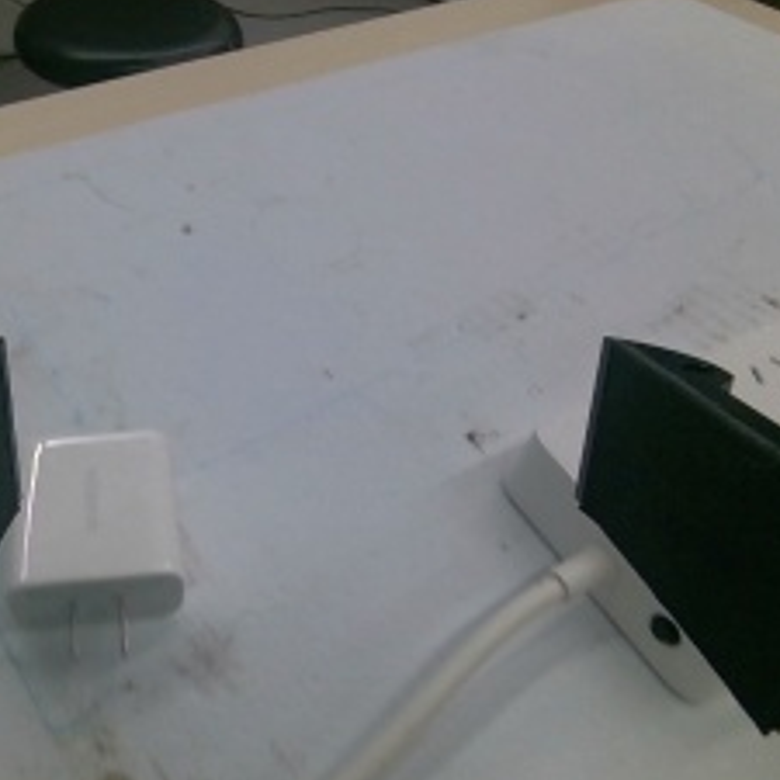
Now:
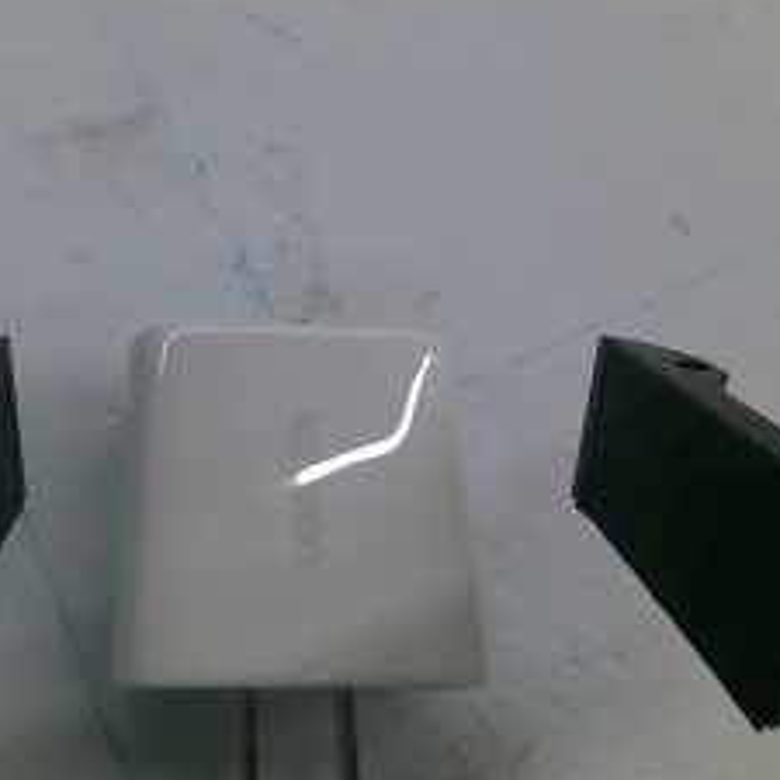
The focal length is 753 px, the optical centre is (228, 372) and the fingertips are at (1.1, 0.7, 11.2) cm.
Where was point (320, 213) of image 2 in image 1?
[121, 388]
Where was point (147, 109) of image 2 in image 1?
[25, 345]
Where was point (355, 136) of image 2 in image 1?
[143, 347]
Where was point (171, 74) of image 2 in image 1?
[39, 326]
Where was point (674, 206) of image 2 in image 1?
[323, 364]
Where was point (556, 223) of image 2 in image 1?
[255, 380]
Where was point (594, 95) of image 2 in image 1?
[280, 310]
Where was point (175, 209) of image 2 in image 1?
[41, 396]
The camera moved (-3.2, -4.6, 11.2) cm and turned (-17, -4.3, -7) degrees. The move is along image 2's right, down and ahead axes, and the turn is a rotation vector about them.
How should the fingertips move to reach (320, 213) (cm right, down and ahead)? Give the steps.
Same point in image 1: (121, 388)
Lens distortion: small
Corrected for the turn = (121, 388) rotated by (17, 4.3, 7) degrees = (188, 150)
Parallax in x = 188 − 320 = -132 px
Pixels from centre = 188 − 228 = -40 px
Depth = (focal length × move right − pixels from centre × move ahead) ÷ parallax = (753 × (-3.2) − (-40) × 11.2) ÷ (-132) = (-2409.6 − (-448)) ÷ (-132) = -1961.6 ÷ (-132) = 14.9 cm
Right of the camera = (x − centre x) × depth ÷ focal length = (320 − 228) × 14.9 ÷ 753 = 1.8 cm
Down from the camera = (y − centre y) × depth ÷ focal length = (213 − 372) × 14.9 ÷ 753 = -3.1 cm
Offset = (right, down, depth) − fingertips = (1.8, -3.1, 14.9) − (1.1, 0.7, 11.2) = (0.7, -3.8, 3.7) cm
Would closing now pinch that exact spot? no
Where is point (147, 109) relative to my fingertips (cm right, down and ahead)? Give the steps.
Same point in image 1: (25, 345)
Lens distortion: small
Corrected for the turn = (25, 345) rotated by (17, 4.3, 7) degrees = (93, 92)
Parallax in x = 93 − 147 = -54 px
Pixels from centre = 93 − 228 = -135 px
Depth = (focal length × move right − pixels from centre × move ahead) ÷ parallax = (753 × (-3.2) − (-135) × 11.2) ÷ (-54) = (-2409.6 − (-1512)) ÷ (-54) = -897.6 ÷ (-54) = 16.6 cm
Right of the camera = (x − centre x) × depth ÷ focal length = (147 − 228) × 16.6 ÷ 753 = -1.8 cm
Down from the camera = (y − centre y) × depth ÷ focal length = (109 − 372) × 16.6 ÷ 753 = -5.8 cm
Offset = (right, down, depth) − fingertips = (-1.8, -5.8, 16.6) − (1.1, 0.7, 11.2) = (-2.9, -6.5, 5.4) cm
Would closing now pinch that exact spot? no
